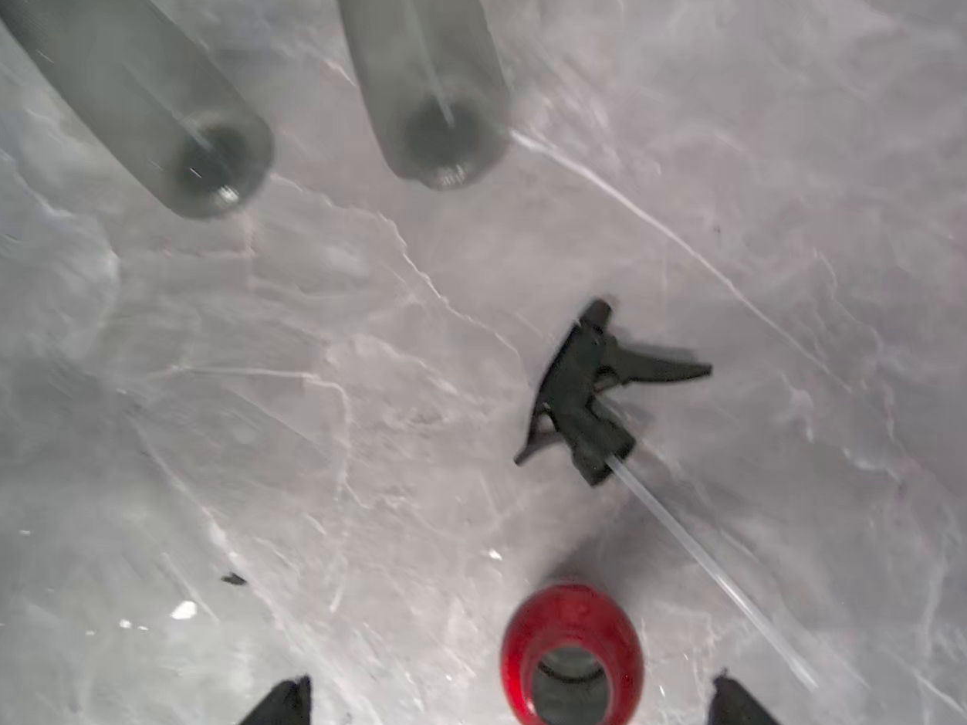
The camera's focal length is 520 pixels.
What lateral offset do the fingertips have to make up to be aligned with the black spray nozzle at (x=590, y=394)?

2.0 inches right

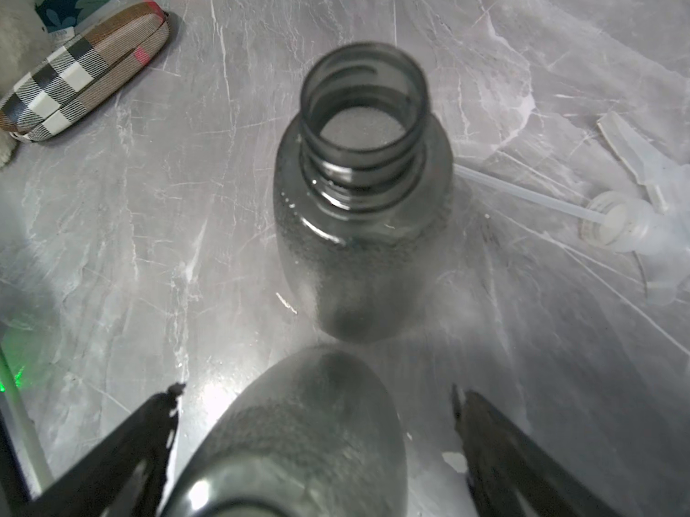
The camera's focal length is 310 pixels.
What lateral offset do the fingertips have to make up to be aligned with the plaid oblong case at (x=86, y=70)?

7.2 inches left

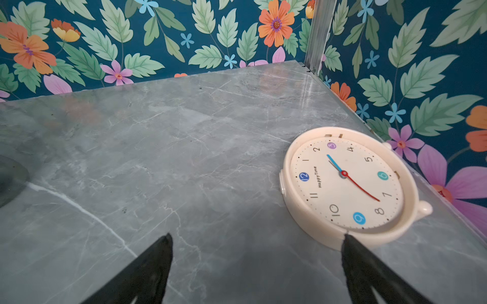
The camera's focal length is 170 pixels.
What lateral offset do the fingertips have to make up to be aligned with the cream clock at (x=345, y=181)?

3.6 inches right

